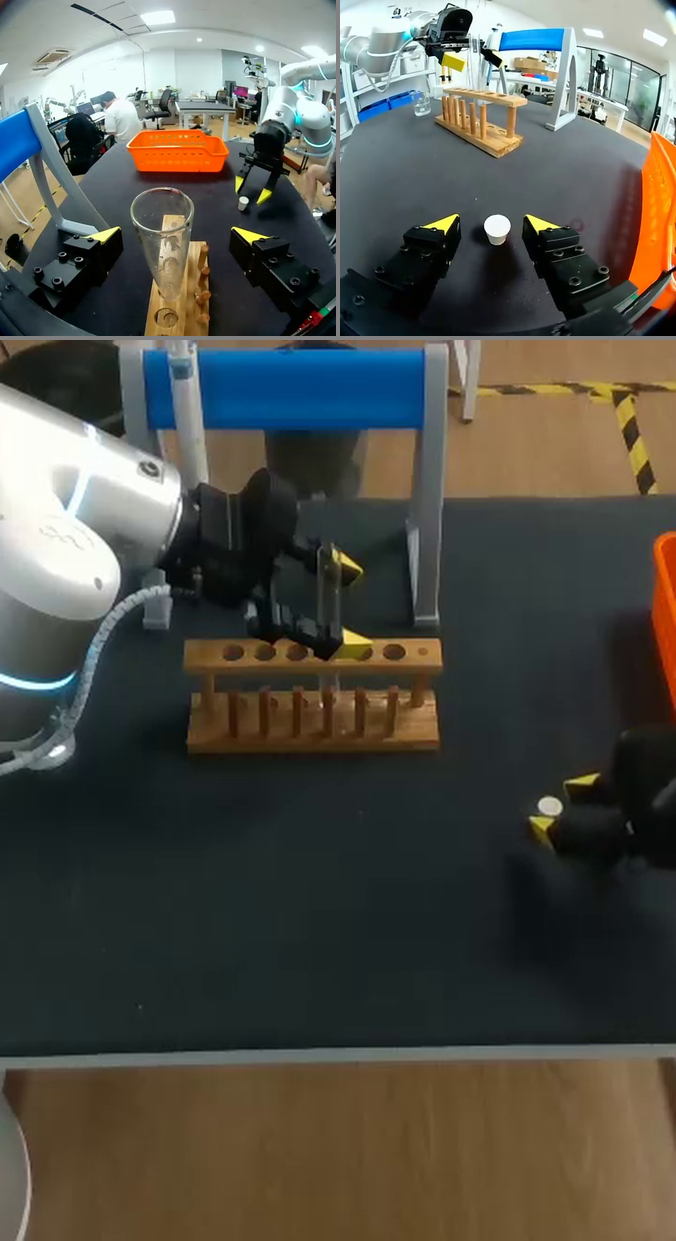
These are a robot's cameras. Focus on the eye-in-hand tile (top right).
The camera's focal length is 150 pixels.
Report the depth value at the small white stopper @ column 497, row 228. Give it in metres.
0.111 metres
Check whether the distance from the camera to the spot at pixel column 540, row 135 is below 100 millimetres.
no
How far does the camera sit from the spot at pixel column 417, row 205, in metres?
0.148 metres
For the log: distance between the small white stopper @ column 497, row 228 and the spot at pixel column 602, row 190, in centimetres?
16.5 centimetres
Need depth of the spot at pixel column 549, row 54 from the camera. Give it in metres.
3.575 metres
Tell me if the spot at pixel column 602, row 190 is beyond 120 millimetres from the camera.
yes
